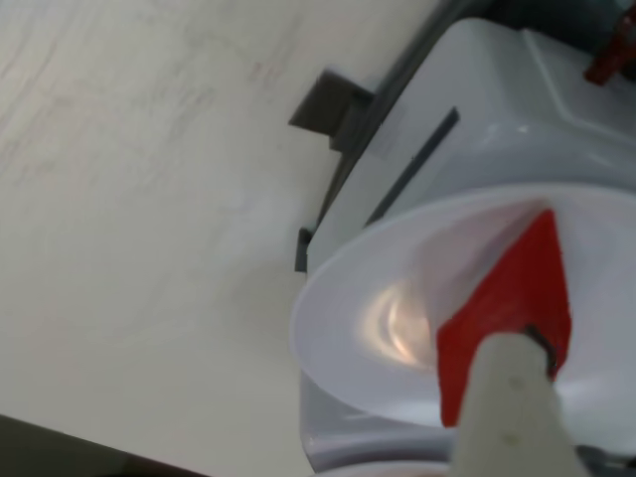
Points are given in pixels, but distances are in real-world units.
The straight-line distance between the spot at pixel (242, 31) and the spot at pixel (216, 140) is 3 centimetres.
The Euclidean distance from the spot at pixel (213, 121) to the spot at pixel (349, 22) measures 5 centimetres.
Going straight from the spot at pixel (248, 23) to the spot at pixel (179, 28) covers 2 centimetres.
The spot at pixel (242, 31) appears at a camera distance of 10 centimetres.
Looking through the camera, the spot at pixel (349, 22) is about 10 centimetres away.
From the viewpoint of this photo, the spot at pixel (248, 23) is 10 centimetres away.
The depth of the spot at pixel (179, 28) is 10 centimetres.
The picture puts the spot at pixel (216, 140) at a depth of 12 centimetres.
